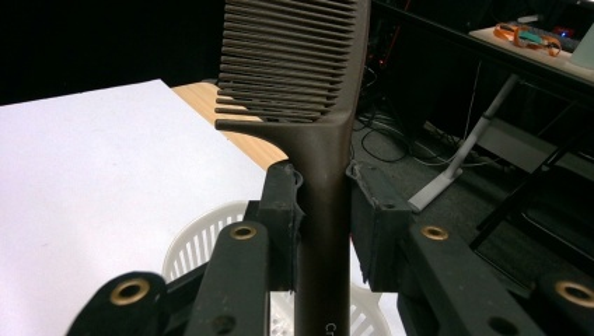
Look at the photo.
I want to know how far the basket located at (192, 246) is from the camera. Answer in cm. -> Maybe 20.2 cm.
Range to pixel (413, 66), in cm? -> It's roughly 153.9 cm from the lens.
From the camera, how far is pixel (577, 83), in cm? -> Pixel (577, 83) sits about 67.0 cm away.
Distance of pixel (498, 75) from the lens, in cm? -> I'd say 141.2 cm.
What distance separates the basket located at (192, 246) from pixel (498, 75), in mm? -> Close to 1650 mm.
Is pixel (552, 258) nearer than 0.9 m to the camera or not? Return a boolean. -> False
